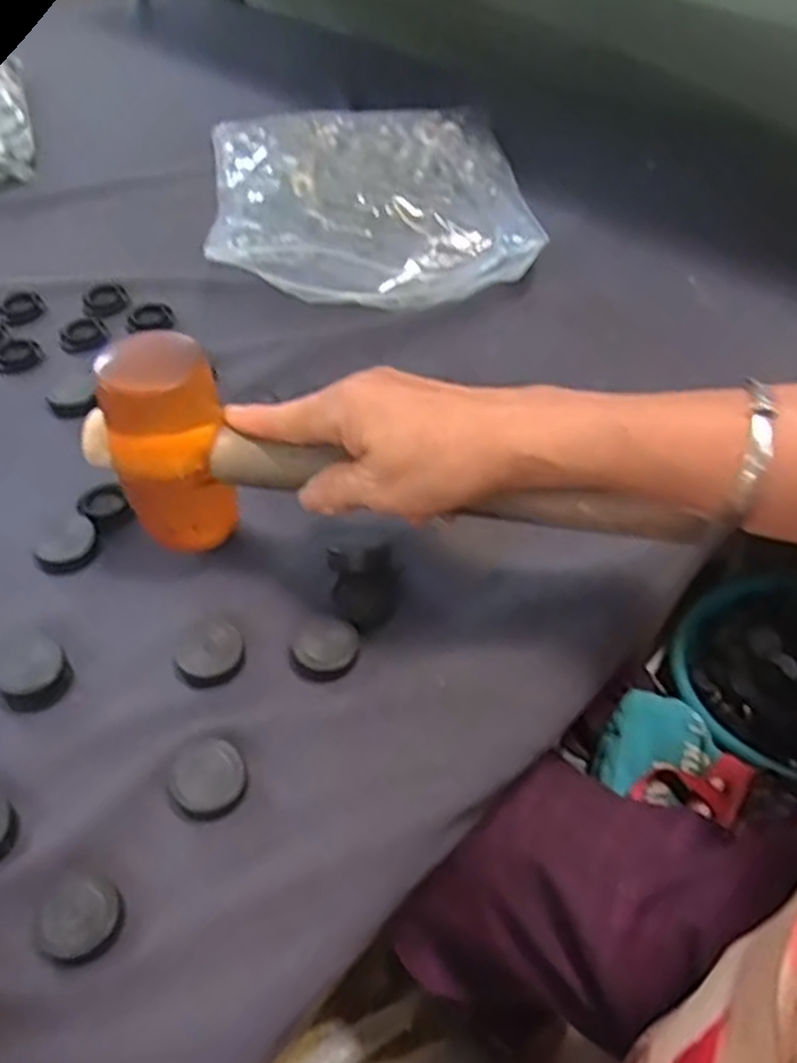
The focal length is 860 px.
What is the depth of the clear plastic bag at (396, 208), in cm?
69.6
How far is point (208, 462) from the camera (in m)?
0.39
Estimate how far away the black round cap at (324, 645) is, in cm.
42.8
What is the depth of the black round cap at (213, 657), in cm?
42.7
